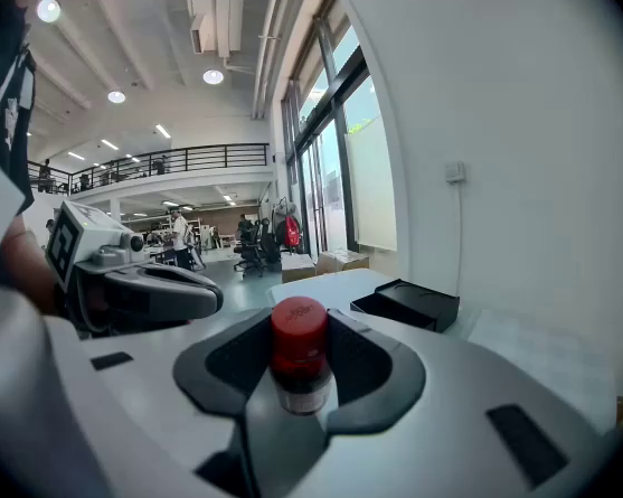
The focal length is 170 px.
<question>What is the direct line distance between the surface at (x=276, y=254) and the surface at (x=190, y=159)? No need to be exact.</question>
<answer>14 feet.</answer>
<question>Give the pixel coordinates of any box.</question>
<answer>(x=406, y=307)</answer>
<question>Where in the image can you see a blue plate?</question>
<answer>I'd need a view that shows the blue plate, and this one doesn't.</answer>
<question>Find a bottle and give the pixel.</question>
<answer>(x=298, y=354)</answer>
